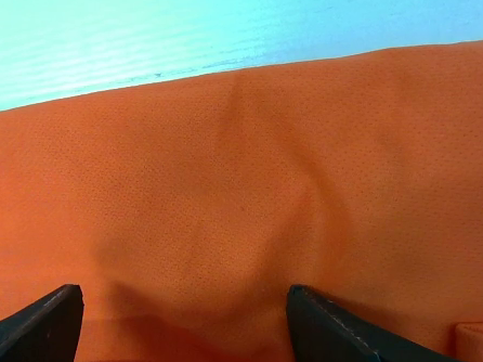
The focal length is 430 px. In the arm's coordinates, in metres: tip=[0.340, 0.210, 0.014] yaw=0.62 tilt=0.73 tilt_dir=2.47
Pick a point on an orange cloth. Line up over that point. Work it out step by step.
Orange cloth: pixel (367, 178)
Going straight down, the gripper lands at: (182, 295)
Offset right in the picture ≈ 0.058 m
Offset up in the picture ≈ 0.040 m
Picture right, in the arm's axes = (cos(yaw), sin(yaw)) = (cos(0.62), sin(0.62)) = (0.814, 0.581)
Picture up, in the arm's axes = (-sin(yaw), cos(yaw)) = (-0.581, 0.814)
Move = offset right × picture right + offset up × picture up = 0.058 × (0.814, 0.581) + 0.040 × (-0.581, 0.814) = (0.024, 0.066) m
New position = tip + move = (0.340, 0.210) + (0.024, 0.066) = (0.364, 0.276) m
Distance to move = √(0.024² + 0.066²) = 0.070 m
Lined up already (within 0.02 m)? 0.070 ≥ 0.02, so no
